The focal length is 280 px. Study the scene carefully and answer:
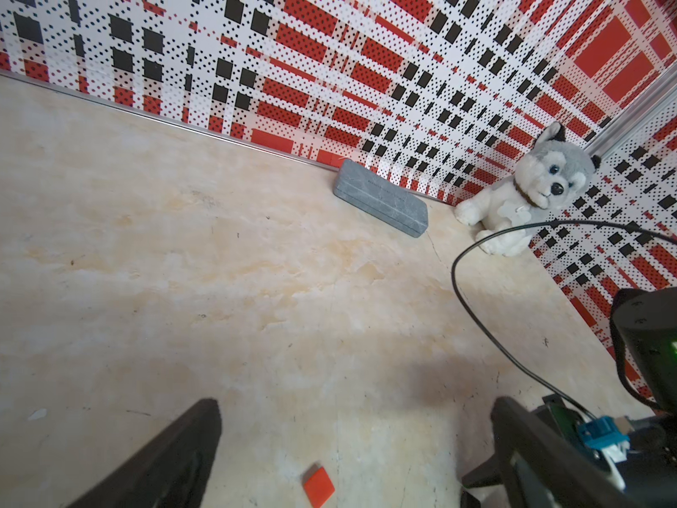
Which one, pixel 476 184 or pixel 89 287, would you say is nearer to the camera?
pixel 89 287

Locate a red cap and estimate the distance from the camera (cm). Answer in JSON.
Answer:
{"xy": [319, 486], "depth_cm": 20.5}

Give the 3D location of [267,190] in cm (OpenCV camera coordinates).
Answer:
(-9.2, -7.9, 38.3)

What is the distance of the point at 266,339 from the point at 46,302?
6.02 inches

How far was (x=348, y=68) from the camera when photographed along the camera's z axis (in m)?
0.426

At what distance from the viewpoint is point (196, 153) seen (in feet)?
1.209

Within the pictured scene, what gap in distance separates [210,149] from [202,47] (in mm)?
119

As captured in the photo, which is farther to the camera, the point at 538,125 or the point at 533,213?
the point at 538,125

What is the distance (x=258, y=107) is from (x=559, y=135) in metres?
0.499

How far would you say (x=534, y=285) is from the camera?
0.561m

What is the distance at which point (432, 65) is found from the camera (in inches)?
17.59

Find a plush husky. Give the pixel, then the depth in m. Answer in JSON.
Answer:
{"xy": [527, 189], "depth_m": 0.485}

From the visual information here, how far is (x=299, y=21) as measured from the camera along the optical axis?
0.370m

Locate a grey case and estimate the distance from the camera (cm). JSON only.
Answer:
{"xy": [380, 204], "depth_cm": 43.7}

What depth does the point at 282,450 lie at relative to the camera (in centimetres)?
21.4

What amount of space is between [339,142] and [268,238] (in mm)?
269

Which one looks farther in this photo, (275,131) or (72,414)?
(275,131)

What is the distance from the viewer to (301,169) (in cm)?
44.7

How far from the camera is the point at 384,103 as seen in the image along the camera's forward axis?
47.9 cm

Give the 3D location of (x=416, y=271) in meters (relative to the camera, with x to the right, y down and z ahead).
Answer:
(0.117, 0.024, 0.417)
